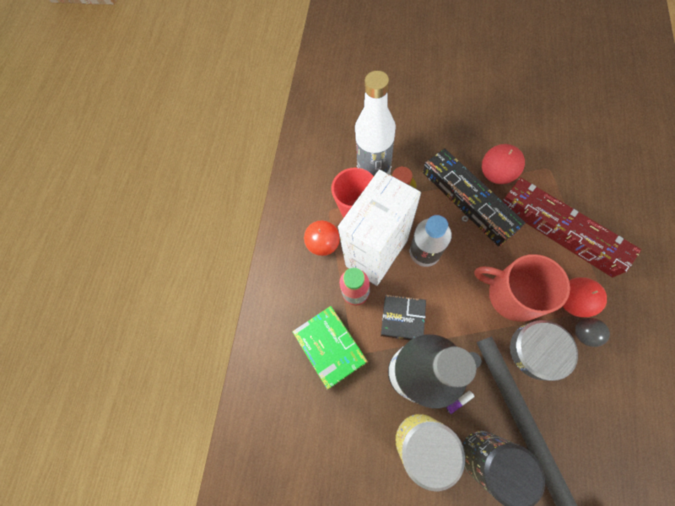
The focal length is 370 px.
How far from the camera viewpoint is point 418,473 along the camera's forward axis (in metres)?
0.434

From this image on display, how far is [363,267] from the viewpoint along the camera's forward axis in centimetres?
57.3

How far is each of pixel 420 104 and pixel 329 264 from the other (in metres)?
0.375

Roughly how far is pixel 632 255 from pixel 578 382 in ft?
0.692

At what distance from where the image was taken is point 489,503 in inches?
20.11

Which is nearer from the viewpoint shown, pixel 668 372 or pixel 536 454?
pixel 536 454

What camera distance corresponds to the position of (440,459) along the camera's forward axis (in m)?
0.437

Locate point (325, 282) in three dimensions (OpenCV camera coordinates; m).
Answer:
(-0.021, 0.050, 0.632)

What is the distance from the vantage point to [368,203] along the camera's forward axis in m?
0.477

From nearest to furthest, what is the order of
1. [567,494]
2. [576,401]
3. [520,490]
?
1. [520,490]
2. [567,494]
3. [576,401]

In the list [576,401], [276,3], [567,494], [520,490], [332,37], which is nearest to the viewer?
[520,490]

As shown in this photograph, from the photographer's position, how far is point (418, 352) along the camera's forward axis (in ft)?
1.227

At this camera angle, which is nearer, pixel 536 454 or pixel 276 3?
pixel 536 454

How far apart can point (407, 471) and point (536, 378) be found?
246mm

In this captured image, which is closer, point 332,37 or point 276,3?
point 332,37

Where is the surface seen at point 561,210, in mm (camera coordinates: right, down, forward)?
(363, -69, 599)

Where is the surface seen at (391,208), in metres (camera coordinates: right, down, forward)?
(0.069, -0.057, 0.472)

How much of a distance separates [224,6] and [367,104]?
7.243 feet

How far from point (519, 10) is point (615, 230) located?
1.701 ft

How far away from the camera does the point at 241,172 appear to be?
5.896 ft

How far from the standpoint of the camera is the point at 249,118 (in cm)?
189.9

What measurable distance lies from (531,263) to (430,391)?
314 mm

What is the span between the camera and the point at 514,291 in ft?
1.959
